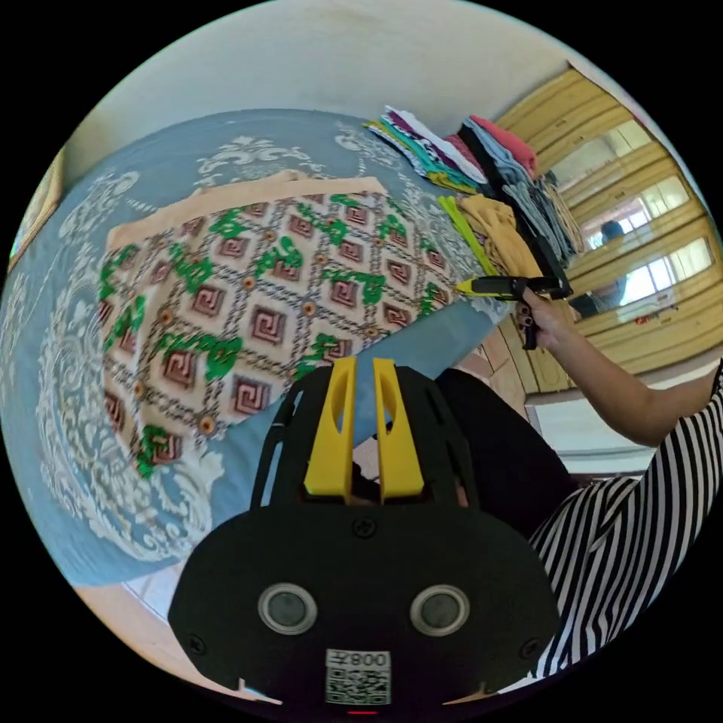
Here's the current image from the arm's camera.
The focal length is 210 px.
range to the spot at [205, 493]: 19.5 centimetres
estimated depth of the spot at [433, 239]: 50.5 centimetres
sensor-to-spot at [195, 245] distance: 25.4 centimetres
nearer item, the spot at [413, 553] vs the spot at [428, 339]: the spot at [413, 553]
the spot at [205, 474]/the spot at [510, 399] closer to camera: the spot at [205, 474]
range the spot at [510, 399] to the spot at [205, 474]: 209.1 centimetres
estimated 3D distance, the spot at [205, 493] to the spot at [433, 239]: 71.8 centimetres
